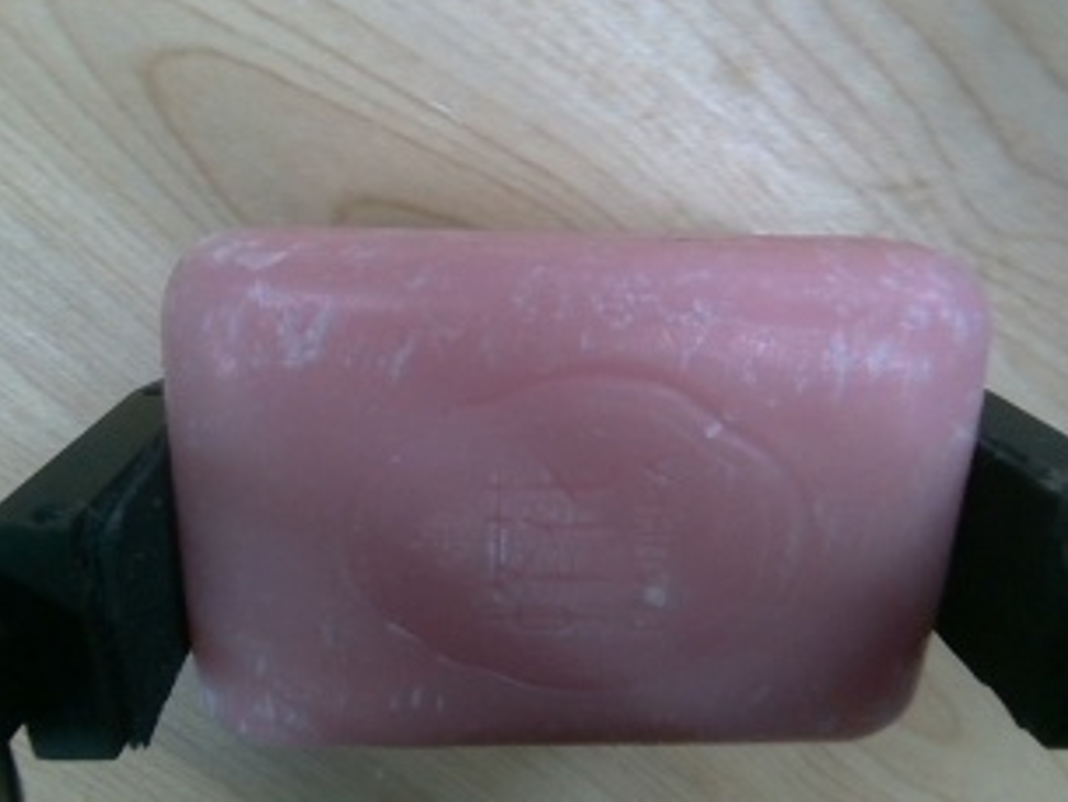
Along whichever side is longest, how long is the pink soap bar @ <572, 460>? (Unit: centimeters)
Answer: 7.5cm
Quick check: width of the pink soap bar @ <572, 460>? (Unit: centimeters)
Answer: 5.0cm
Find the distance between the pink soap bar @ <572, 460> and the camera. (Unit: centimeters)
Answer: 6.8cm
